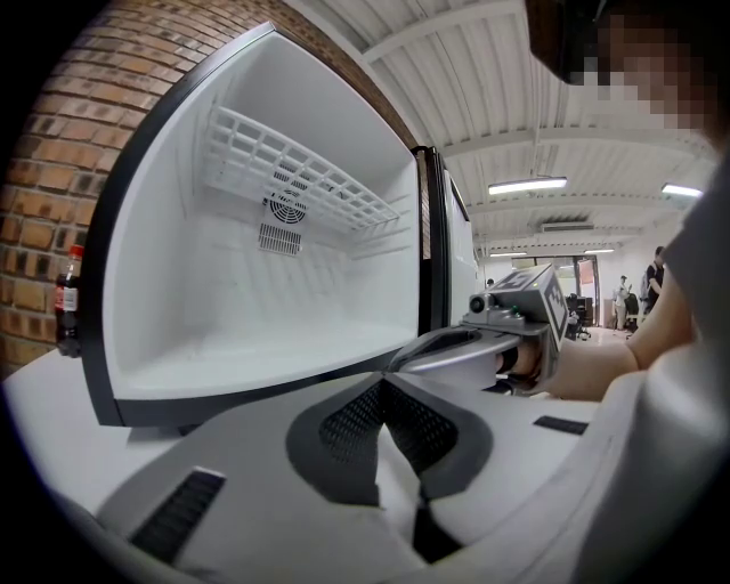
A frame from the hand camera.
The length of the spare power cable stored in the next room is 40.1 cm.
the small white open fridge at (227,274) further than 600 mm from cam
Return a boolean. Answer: false
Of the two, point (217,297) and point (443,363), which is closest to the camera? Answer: point (443,363)
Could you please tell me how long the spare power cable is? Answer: 40.1 cm
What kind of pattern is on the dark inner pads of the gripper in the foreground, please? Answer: A fine mesh-like texture
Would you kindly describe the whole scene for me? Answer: A small fridge with a white interior and dark edges stands open on a white surface, with a bottle of dark drink beside it and a brick wall behind. A gripper fills the foreground, and another handheld device with a black-and-white marker is on the right. Further back is a bright room with ceiling lights, where a few people are standing.
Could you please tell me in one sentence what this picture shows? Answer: It shows a wide-angle view from a gripper in front of an open, empty fridge, with a room and some people in the background.
